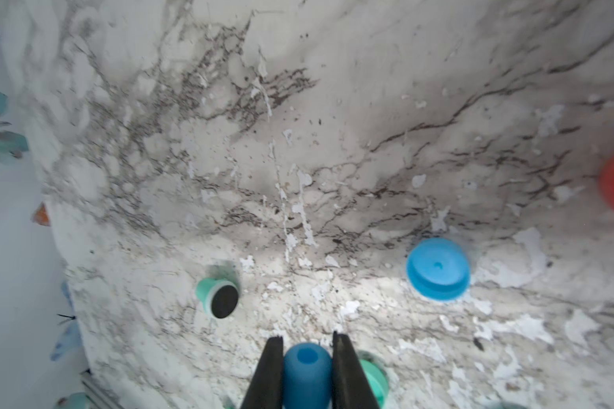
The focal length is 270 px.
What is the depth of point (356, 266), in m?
0.15
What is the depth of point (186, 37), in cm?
18.8
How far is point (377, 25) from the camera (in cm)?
12.0
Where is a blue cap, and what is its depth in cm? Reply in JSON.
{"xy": [437, 262], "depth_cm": 12.3}
